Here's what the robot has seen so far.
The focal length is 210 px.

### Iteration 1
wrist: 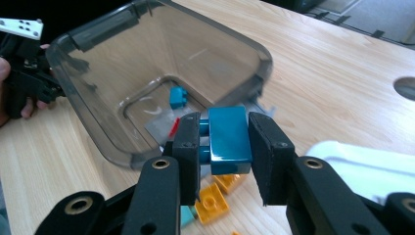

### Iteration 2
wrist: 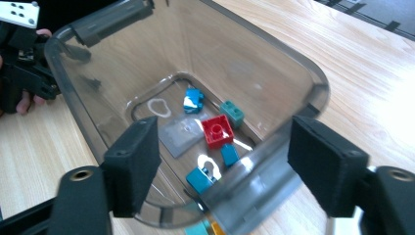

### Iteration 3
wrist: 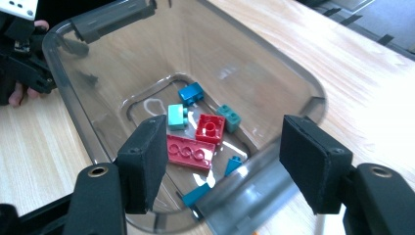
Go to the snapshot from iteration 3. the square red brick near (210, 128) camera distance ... 26.8cm.
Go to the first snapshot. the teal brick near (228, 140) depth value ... 9.5cm.
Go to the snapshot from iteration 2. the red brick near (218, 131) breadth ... 3.4cm.
